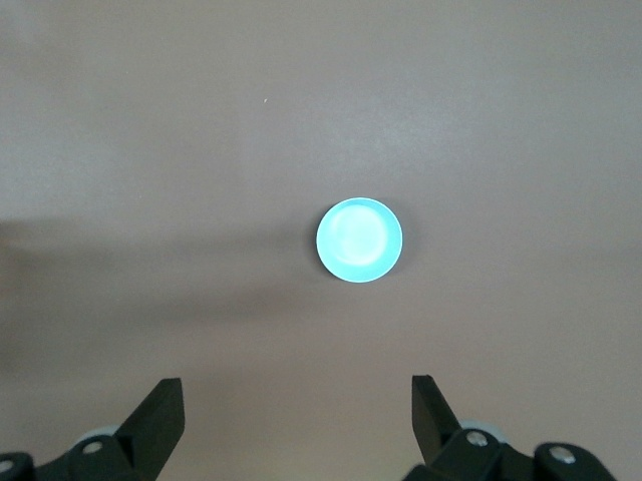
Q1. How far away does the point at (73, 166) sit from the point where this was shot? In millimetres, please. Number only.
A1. 567

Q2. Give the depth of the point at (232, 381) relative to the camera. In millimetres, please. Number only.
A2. 619

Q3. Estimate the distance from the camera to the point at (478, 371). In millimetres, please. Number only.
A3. 617

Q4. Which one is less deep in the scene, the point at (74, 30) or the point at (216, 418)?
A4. point at (74, 30)

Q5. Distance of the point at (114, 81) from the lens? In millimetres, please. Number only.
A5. 548

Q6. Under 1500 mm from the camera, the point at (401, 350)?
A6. Yes

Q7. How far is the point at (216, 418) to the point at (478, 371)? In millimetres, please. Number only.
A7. 431

